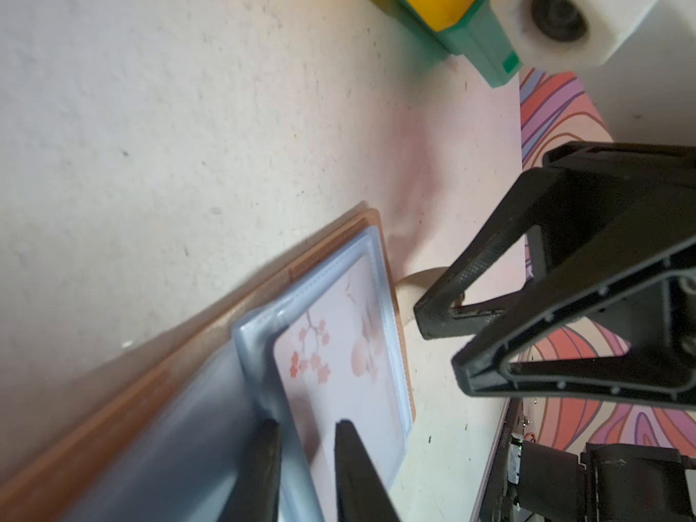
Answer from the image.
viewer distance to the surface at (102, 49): 2.2 in
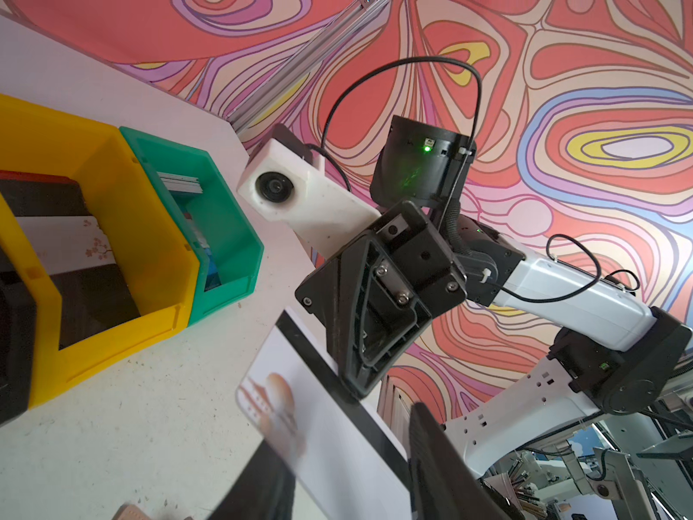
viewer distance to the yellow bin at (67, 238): 9.8 in
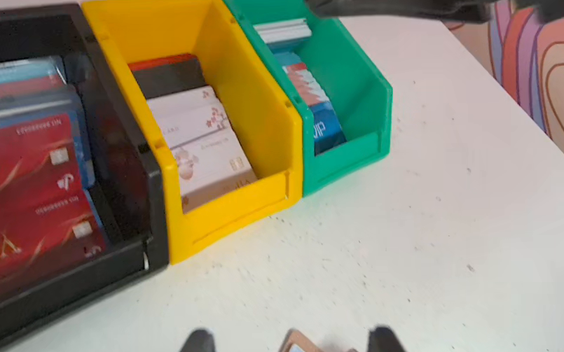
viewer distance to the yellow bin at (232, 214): 13.6 in
